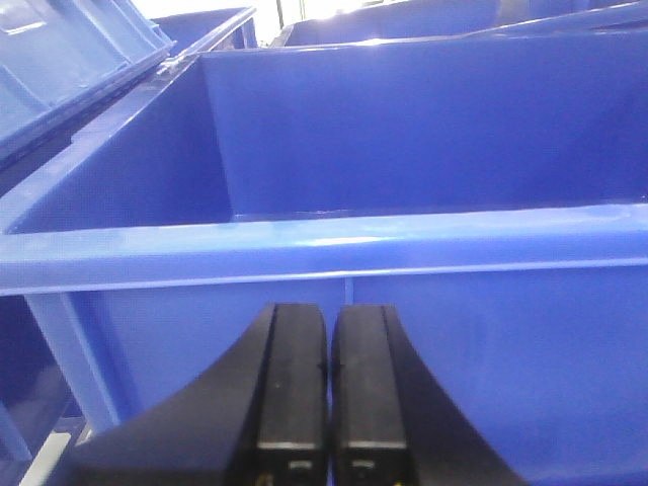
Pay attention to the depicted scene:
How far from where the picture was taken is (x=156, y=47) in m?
0.57

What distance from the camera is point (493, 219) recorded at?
0.581 feet

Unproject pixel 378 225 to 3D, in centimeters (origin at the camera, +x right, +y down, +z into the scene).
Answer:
(2.4, 0.2, 17.8)

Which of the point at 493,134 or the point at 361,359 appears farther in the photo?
the point at 493,134

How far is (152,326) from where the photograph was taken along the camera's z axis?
7.92 inches

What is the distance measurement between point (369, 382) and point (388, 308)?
0.099 ft

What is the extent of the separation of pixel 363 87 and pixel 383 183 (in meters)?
0.10

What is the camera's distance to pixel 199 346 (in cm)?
20.7

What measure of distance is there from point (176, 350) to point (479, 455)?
164 mm

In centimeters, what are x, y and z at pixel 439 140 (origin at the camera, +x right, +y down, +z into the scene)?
(12.6, -8.0, 49.5)

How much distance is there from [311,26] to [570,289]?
75.2cm

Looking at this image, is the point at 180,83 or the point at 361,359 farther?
the point at 180,83

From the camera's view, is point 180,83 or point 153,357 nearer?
point 153,357

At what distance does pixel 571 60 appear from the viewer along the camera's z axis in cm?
45.9

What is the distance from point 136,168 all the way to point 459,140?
1.037ft

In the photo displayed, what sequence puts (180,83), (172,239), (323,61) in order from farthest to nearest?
1. (323,61)
2. (180,83)
3. (172,239)

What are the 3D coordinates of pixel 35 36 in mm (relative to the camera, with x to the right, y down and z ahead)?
(-220, -146, 401)

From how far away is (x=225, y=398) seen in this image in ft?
0.26

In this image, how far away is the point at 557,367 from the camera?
21.2 cm

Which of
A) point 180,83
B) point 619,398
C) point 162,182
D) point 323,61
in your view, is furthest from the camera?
point 323,61

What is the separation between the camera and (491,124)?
1.594ft

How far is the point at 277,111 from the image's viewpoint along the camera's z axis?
0.49 metres

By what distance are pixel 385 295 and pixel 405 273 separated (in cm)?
1.6
